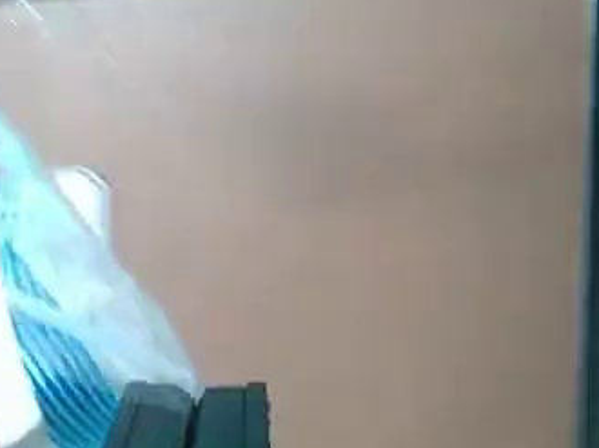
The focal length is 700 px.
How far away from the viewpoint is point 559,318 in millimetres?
926

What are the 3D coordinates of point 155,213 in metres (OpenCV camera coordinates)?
(-0.130, -0.010, 0.624)

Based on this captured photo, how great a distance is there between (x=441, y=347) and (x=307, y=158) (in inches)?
11.70

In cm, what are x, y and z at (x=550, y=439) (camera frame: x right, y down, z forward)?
(33.3, 28.8, 97.2)

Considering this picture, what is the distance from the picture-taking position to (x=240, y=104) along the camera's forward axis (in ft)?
2.104

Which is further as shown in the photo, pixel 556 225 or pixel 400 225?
pixel 556 225

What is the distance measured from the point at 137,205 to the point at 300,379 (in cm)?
26.5

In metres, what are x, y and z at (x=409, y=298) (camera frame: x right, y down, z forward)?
(0.120, 0.082, 0.794)

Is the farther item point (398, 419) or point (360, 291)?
point (398, 419)

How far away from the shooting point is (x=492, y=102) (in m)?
0.790

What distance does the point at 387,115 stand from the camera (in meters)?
0.724

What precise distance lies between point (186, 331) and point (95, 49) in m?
0.273

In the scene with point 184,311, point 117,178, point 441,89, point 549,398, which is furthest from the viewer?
point 549,398

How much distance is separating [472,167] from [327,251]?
200 millimetres

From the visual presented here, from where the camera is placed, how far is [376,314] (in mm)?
775

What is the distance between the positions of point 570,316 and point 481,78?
35.3cm

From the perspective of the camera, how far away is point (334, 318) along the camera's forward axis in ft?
2.456

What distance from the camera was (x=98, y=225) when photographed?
60.0 centimetres

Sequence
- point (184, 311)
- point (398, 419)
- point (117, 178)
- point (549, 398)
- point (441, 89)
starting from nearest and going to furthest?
1. point (117, 178)
2. point (184, 311)
3. point (441, 89)
4. point (398, 419)
5. point (549, 398)

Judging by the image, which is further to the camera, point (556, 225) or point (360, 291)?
point (556, 225)

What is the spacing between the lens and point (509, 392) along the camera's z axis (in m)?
0.912

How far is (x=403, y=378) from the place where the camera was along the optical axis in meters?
0.816

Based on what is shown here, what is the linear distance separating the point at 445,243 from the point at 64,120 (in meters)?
0.441
